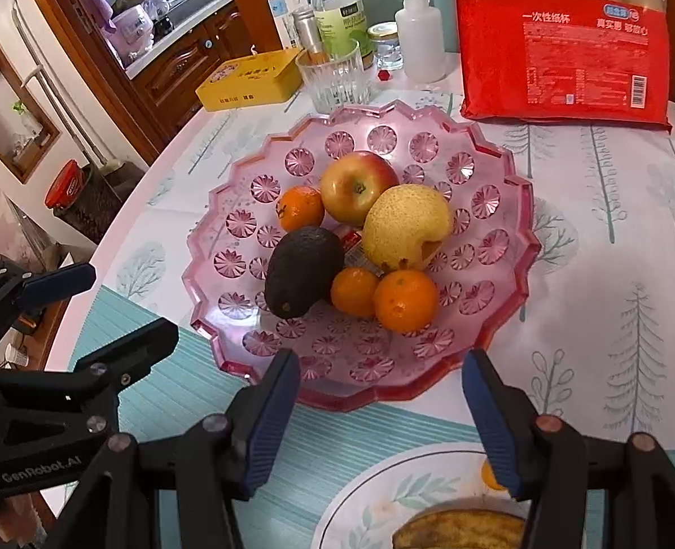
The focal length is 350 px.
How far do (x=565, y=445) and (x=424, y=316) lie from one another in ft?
0.52

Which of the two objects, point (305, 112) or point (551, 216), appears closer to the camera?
point (551, 216)

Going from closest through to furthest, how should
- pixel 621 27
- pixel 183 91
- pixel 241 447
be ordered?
pixel 241 447
pixel 621 27
pixel 183 91

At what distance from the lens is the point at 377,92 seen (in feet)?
1.42

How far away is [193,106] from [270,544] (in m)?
1.54

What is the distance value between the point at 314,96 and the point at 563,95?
0.31 m

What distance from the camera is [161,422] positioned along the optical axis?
28.7 centimetres

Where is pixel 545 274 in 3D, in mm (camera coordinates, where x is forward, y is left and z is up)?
(252, -174, -1)

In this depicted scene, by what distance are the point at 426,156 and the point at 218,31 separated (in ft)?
5.00

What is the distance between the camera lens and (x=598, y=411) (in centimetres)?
18.8

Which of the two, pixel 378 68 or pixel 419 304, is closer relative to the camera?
pixel 419 304

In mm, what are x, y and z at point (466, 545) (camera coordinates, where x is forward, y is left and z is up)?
(157, -74, -174)

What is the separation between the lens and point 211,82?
0.51 m

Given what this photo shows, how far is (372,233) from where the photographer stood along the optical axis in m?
0.25

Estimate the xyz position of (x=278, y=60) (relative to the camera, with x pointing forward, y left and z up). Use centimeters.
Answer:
(47.1, 10.5, 33.9)

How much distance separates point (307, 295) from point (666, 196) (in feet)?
1.28

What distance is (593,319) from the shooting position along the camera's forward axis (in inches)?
8.70

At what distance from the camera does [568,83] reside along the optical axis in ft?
0.88

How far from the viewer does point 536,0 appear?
0.22 metres

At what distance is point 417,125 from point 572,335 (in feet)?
0.76

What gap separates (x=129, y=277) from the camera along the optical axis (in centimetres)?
39.4

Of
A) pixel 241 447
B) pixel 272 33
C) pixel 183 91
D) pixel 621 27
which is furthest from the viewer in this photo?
pixel 183 91

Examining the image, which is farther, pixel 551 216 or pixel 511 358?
pixel 551 216
